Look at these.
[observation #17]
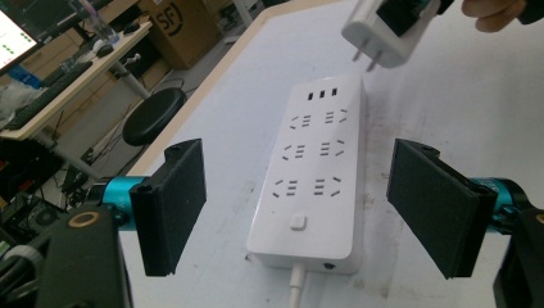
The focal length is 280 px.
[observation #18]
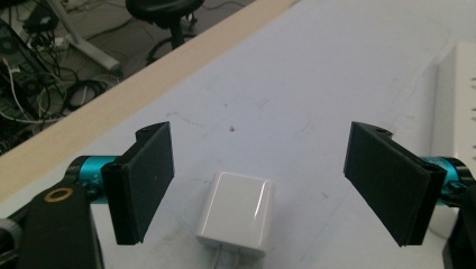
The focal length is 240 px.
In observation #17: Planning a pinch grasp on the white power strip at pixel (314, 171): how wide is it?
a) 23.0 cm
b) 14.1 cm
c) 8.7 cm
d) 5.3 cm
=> c
